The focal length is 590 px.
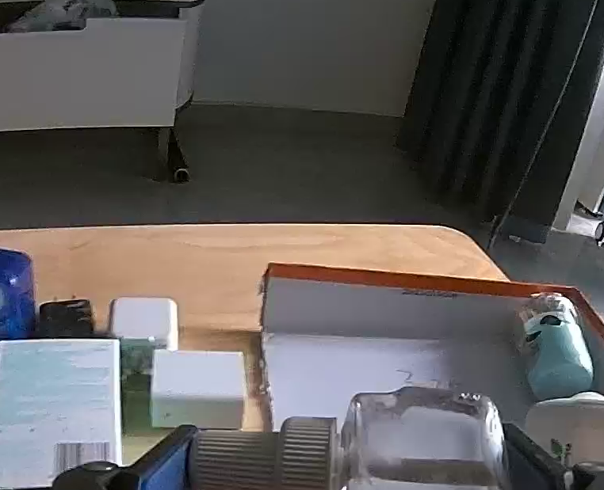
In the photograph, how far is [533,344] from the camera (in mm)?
328

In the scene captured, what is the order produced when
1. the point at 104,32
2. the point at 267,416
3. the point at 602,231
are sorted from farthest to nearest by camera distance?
the point at 602,231, the point at 104,32, the point at 267,416

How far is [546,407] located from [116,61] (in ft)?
3.072

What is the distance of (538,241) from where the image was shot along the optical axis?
1.241 meters

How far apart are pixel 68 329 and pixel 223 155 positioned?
1111 millimetres

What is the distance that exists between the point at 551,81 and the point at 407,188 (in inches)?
17.41

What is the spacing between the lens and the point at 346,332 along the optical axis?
1.152 feet

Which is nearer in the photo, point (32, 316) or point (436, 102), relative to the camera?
point (32, 316)

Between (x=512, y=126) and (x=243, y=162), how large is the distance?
592mm

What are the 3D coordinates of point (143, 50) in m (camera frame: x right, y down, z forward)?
(-0.277, -0.344, 0.988)

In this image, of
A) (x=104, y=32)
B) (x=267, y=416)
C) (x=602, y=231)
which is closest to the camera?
(x=267, y=416)

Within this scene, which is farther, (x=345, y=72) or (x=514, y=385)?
(x=345, y=72)

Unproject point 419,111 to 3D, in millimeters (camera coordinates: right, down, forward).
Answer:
(287, -338, 1456)

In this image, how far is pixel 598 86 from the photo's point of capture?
3.488 ft

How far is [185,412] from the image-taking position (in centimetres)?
26.6

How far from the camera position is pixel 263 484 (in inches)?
4.71

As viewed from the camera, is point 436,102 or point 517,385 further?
point 436,102

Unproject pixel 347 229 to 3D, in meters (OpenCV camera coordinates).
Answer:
(0.036, -0.012, 0.471)

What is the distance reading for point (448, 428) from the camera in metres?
0.117

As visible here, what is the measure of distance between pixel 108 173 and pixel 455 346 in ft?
3.381

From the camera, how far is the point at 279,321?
34.3cm

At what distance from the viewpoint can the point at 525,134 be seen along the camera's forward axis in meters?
1.128

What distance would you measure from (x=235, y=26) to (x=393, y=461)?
138.9 cm
